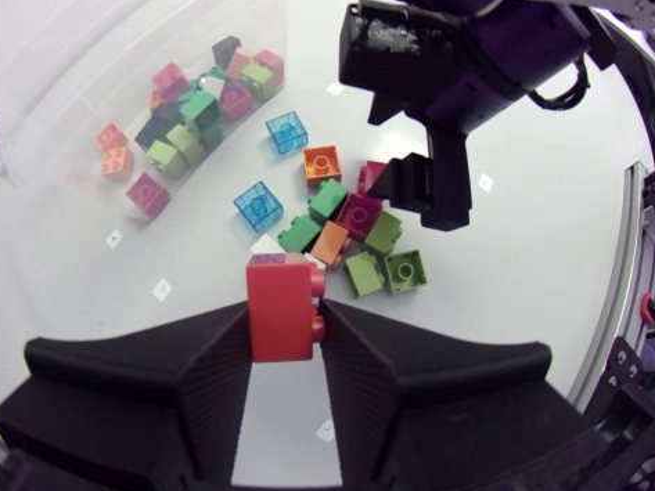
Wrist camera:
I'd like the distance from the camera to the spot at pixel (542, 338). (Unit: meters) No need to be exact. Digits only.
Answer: 0.26
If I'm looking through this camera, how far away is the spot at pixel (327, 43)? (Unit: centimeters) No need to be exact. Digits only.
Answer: 34
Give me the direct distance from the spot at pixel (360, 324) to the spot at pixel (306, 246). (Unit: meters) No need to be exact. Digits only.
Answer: 0.18
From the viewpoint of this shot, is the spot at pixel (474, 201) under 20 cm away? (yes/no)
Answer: no
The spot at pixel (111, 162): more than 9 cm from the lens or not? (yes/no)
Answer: yes
